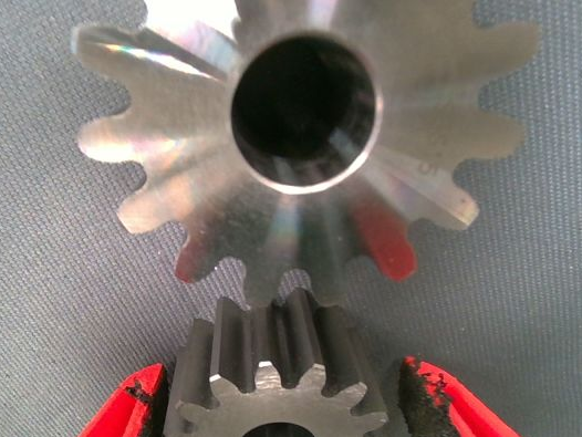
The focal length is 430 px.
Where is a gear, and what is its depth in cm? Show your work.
Pixel: (277, 408)
Endpoints: (166, 418), (379, 393)
Size in the image = sqrt((379 - 166)^2 + (418 - 393)^2) = 214 px
True size: about 3.9 cm
Distance = focal length * true size / size in the image = 430 * 3.9 / 214 = 7.8 cm
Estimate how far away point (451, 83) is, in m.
0.05
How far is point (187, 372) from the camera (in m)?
0.08
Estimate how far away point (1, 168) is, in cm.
7.7
